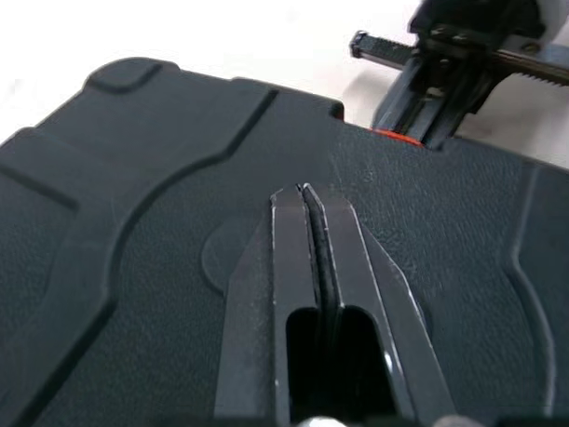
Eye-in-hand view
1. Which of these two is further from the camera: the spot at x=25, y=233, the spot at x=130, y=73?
the spot at x=130, y=73
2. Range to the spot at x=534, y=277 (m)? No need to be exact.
0.11 m
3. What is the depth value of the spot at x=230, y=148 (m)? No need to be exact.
0.16 m
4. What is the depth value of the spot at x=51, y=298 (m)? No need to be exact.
0.12 m
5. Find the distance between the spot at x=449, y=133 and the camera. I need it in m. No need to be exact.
0.17 m
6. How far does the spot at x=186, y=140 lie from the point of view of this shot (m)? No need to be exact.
0.16 m
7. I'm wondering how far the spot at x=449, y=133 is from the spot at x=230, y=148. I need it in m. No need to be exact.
0.10 m
